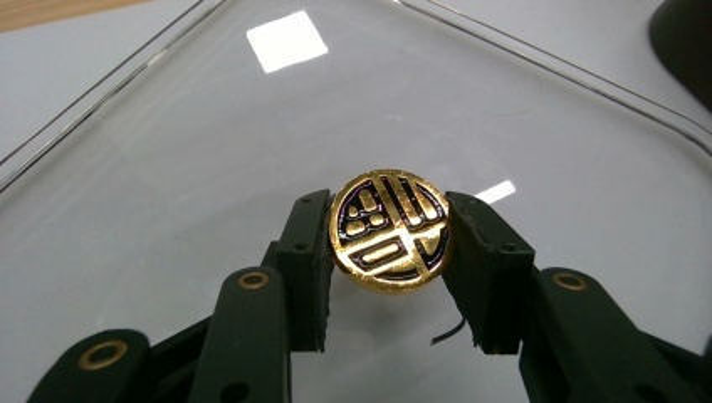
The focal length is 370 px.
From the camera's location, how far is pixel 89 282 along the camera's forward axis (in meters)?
0.122

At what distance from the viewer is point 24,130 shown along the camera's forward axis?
5.64 inches

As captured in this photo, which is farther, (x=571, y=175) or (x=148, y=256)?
(x=571, y=175)

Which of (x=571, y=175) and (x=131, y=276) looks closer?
(x=131, y=276)

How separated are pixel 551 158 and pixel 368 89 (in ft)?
0.280

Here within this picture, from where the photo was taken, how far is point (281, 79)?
0.536 ft

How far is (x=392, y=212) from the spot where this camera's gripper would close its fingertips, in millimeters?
21

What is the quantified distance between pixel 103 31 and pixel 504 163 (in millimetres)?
191

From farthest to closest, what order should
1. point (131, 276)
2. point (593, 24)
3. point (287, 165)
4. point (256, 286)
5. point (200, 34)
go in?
point (593, 24) → point (200, 34) → point (287, 165) → point (131, 276) → point (256, 286)

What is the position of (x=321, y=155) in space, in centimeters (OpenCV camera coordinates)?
(-1.4, -1.9, 14.9)

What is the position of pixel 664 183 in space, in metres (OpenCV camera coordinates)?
(0.133, -0.008, 0.156)

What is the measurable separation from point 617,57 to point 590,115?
4.6cm

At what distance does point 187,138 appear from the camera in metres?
0.147

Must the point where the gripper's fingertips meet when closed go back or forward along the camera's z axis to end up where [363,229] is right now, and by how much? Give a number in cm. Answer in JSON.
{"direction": "back", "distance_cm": 2.3}

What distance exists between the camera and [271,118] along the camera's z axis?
0.154 meters

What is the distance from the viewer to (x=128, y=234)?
130 millimetres

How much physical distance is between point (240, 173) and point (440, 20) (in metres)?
0.130

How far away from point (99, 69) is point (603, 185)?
0.731 feet

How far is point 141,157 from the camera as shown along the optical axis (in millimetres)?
143

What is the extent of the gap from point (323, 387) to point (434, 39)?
162 mm

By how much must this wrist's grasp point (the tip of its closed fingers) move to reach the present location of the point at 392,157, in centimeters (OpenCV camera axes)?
(0.5, -2.6, 3.8)

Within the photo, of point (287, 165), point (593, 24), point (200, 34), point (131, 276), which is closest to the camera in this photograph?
point (131, 276)

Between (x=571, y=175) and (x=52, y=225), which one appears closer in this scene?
(x=52, y=225)

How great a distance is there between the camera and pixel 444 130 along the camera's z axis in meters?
0.159

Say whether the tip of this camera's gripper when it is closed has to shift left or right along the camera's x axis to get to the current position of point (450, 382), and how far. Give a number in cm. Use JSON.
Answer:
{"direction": "right", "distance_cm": 2.1}

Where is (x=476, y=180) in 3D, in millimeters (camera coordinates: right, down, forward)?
(49, -9, 149)

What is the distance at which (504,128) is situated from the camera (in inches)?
6.36
